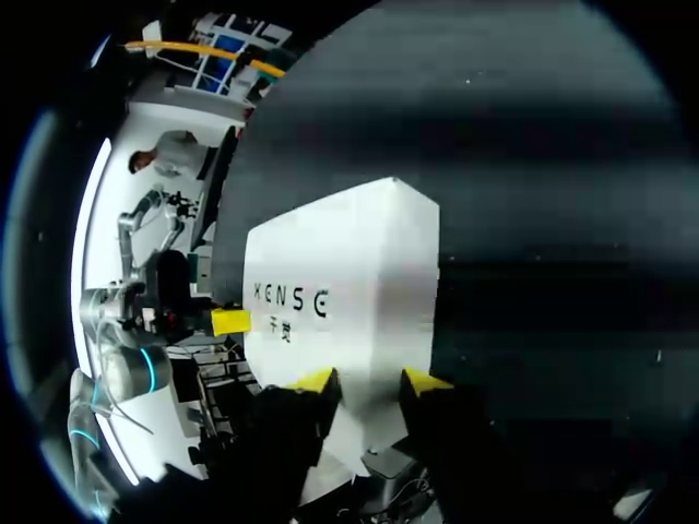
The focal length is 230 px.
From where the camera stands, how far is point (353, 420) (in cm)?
9.8

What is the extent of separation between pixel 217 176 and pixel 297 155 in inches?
45.60

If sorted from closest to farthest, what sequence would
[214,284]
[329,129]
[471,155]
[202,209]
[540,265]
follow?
[540,265] < [471,155] < [329,129] < [214,284] < [202,209]

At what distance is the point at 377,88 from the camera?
0.554 feet

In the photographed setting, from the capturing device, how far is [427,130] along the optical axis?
0.436 feet

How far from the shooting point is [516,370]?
0.302 feet

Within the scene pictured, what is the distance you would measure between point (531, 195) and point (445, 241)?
2.27 inches

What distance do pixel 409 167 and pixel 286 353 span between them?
6.05 inches

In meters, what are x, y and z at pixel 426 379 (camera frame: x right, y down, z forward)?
(0.027, 0.045, 0.093)

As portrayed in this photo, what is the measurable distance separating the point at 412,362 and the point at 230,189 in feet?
2.158

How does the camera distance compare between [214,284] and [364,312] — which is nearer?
[364,312]

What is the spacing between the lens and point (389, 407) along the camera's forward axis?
0.101 metres

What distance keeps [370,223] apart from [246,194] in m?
0.417

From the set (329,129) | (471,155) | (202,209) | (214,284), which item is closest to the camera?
(471,155)

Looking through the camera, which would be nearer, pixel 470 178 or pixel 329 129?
pixel 470 178

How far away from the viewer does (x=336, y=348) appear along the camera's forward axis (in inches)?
4.32

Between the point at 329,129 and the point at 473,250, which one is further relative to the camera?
the point at 329,129

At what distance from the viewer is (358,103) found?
0.607 ft

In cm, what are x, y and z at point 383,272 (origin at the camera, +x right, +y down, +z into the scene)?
(0.8, -0.3, 9.5)

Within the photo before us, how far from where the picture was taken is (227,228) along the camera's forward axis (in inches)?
19.14

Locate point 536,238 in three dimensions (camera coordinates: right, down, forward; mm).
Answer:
(85, -20, 89)

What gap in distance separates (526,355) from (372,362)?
78mm

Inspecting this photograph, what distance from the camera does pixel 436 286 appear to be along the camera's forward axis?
0.414 feet
